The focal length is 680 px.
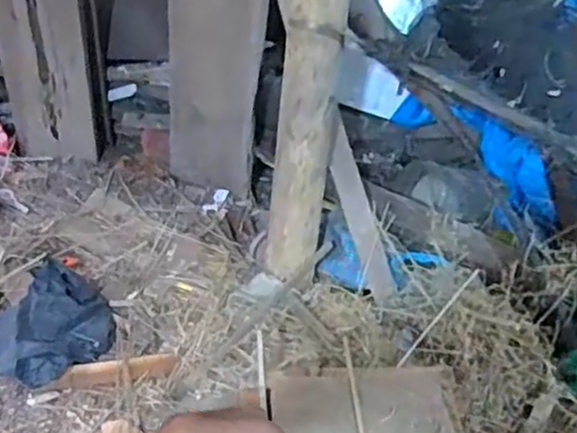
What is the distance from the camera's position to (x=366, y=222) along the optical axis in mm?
1126

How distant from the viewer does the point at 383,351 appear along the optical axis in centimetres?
102.0

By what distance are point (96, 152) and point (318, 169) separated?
553 millimetres

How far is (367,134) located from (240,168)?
25.9cm

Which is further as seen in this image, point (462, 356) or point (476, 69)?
point (476, 69)

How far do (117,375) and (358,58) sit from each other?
0.745m

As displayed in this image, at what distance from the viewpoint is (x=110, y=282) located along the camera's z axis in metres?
1.161

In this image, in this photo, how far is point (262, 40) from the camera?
1.181 meters

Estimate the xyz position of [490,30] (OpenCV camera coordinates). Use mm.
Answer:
(311, -291, 1173)

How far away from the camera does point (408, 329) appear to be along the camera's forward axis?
3.488ft

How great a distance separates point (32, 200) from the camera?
1318mm

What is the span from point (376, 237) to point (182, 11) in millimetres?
511

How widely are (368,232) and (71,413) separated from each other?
1.801ft

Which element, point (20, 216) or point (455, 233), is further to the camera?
point (20, 216)

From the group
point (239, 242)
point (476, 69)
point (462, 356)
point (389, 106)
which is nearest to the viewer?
point (462, 356)

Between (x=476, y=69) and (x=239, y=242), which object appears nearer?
(x=476, y=69)

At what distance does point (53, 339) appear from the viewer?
1014 millimetres

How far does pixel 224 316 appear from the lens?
108.8 cm

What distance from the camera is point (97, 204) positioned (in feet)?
4.268

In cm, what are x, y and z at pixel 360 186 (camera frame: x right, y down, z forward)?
(10.8, -4.5, 113.2)

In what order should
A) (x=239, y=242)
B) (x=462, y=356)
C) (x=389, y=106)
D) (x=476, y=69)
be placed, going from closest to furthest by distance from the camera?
1. (x=462, y=356)
2. (x=476, y=69)
3. (x=239, y=242)
4. (x=389, y=106)

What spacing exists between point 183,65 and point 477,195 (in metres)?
0.564

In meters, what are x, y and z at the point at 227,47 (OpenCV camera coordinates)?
(-0.110, -0.289, 1.193)
